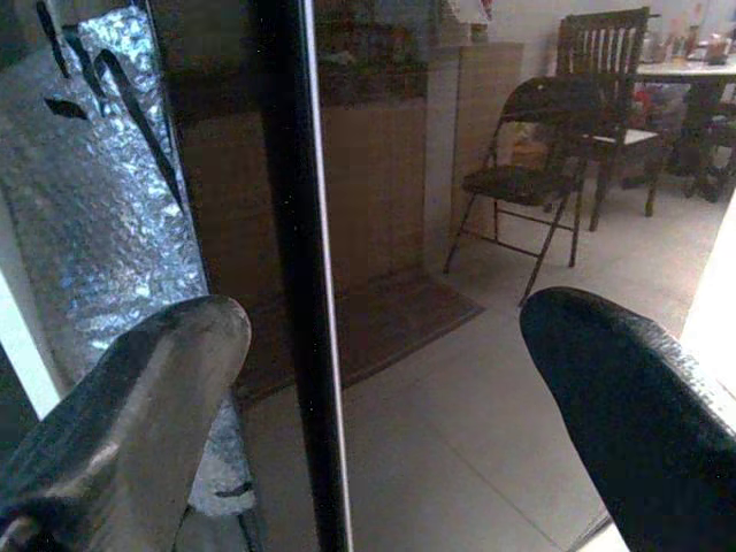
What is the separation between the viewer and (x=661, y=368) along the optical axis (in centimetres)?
6.5

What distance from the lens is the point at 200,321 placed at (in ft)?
0.271

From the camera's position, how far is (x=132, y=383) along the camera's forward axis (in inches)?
2.48

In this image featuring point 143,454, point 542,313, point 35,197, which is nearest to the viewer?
point 143,454

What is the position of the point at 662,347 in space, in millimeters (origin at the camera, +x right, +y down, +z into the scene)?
(43, 11, 67)

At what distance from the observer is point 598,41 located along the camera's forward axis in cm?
31.3

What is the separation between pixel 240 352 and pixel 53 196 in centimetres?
29.1

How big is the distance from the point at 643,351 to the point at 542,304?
0.027 meters

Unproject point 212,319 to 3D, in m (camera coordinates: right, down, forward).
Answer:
(-0.029, 0.009, 0.086)

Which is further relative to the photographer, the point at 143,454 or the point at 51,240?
the point at 51,240

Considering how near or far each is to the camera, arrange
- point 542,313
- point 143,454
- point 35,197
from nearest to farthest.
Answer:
1. point 143,454
2. point 542,313
3. point 35,197

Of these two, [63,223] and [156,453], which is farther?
[63,223]

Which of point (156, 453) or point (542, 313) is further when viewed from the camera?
point (542, 313)

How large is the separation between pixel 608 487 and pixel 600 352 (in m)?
0.022

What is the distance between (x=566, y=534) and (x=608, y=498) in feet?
2.769

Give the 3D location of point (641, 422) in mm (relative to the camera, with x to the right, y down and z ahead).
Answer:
(40, 22, 67)

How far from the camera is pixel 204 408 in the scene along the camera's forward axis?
7.9 centimetres

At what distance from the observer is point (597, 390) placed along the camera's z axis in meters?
0.077

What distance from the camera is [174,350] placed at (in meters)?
0.071

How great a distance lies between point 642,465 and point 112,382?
76mm

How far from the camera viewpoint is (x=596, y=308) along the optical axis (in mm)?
80

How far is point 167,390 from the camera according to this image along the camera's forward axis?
0.219ft

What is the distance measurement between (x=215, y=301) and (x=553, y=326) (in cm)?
6.6
